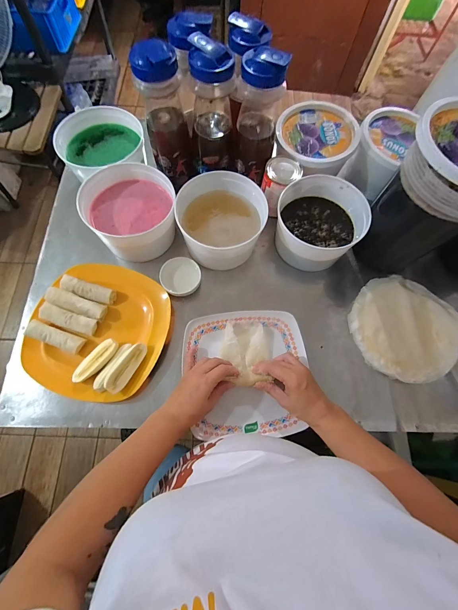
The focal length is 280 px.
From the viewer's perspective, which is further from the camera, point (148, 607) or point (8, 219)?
point (8, 219)

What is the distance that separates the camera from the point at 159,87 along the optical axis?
456 millimetres

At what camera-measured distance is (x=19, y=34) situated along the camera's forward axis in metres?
1.290

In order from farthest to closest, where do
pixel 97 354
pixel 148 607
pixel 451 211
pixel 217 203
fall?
pixel 217 203 > pixel 97 354 > pixel 451 211 > pixel 148 607

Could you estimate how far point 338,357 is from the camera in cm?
54.0

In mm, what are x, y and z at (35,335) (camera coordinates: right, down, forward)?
(-342, 55, 494)

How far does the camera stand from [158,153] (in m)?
0.566

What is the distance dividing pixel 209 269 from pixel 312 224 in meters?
0.231

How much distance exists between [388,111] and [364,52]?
2037mm

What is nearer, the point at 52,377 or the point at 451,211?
the point at 451,211

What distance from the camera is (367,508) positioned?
20.7 centimetres

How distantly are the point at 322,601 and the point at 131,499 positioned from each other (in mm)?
242

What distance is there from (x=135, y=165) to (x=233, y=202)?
0.203 meters

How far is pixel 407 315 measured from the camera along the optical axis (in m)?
0.551

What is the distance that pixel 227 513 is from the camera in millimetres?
209

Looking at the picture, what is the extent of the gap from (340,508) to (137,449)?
0.258 metres

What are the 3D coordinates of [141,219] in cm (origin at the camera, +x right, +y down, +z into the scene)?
(-17.3, -16.9, 55.0)

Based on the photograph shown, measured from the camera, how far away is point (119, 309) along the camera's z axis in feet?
1.792

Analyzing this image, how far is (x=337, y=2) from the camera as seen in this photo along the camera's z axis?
68.99 inches

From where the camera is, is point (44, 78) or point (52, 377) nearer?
point (52, 377)

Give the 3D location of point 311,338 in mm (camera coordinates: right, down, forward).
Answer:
(164, 67, 556)

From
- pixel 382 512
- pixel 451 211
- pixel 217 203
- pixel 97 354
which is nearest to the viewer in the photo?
pixel 382 512

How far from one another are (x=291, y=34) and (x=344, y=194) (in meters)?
2.169
